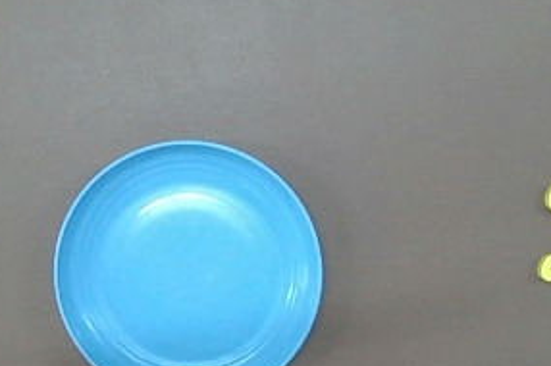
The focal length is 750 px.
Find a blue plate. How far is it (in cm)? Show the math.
Pixel: (189, 247)
Endpoints: (56, 273), (320, 273)
Size in pixels = 320 − 56 = 264 px
True size ≈ 19.5 cm
Distance = focal length × true size / size in pixels = 750 × 19.5 / 264 = 55.4 cm
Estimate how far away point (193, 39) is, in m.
0.549
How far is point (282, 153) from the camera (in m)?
0.561
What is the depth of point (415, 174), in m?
0.562
